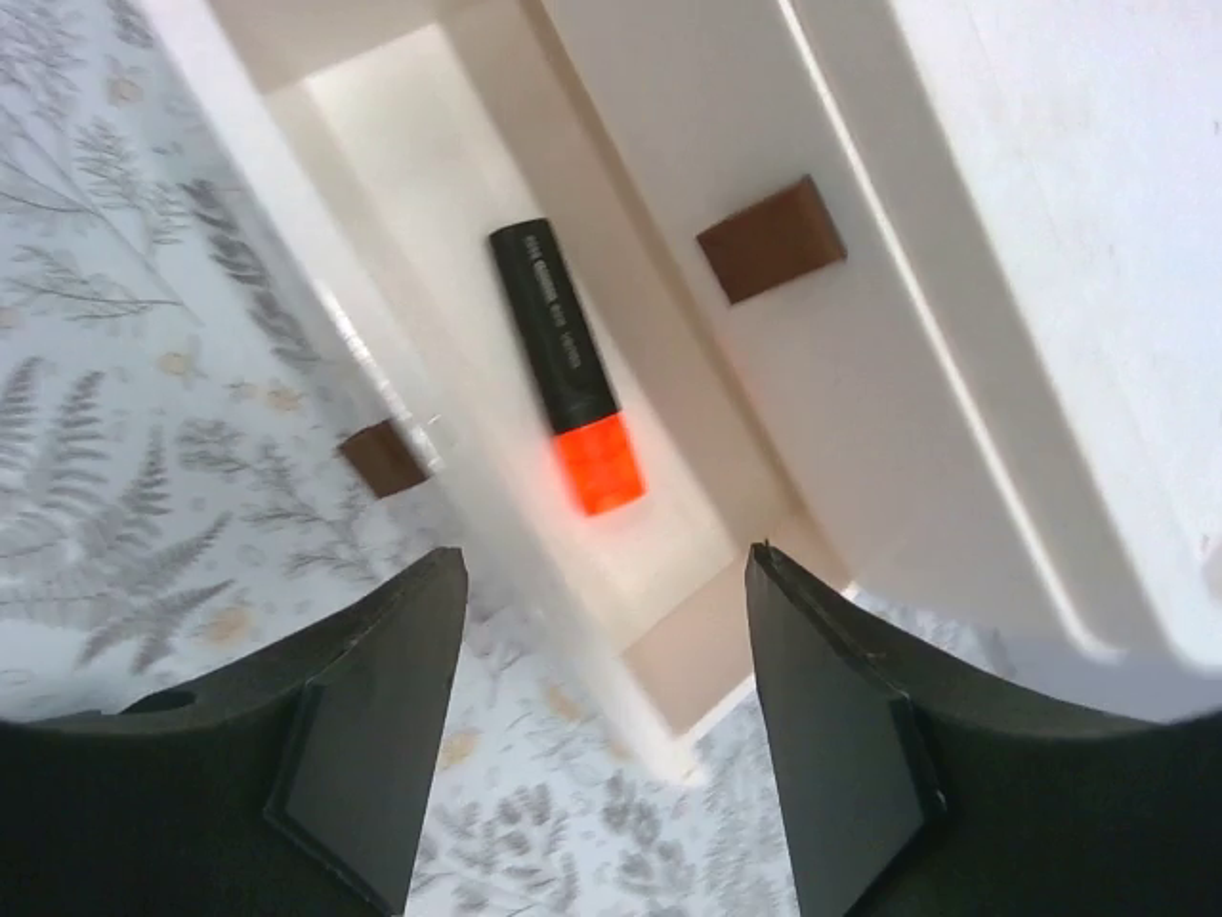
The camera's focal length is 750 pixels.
* **depth at the reddish-brown handle at (768, 237) (centimetres):** 18
* **grip width for the reddish-brown handle at (768, 237) (centimetres):** 2
* **the orange-red cap at (600, 465) distance to camera (centimetres):** 27
